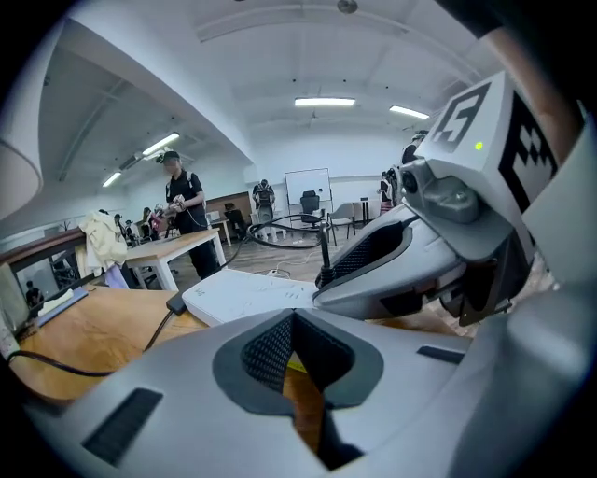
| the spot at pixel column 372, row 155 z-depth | 3.52 metres. |
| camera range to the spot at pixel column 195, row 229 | 1.40 metres. |
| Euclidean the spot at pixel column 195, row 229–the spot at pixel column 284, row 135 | 3.43 metres. |
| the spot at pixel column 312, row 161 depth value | 3.57 metres. |
